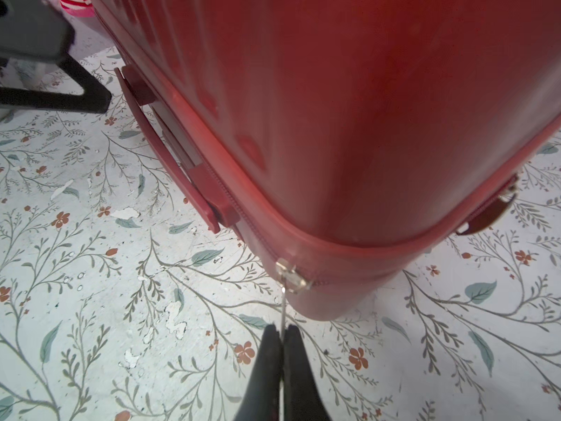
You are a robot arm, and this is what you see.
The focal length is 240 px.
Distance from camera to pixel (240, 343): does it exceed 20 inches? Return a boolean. False
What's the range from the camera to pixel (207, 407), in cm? Approx. 17.2 centimetres.
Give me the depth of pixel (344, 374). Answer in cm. Approx. 17.8 centimetres.
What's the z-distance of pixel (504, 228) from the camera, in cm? Approx. 23.5 centimetres.
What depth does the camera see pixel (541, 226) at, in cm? Approx. 23.5 centimetres.
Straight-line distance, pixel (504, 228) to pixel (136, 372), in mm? Approx. 354 millimetres.
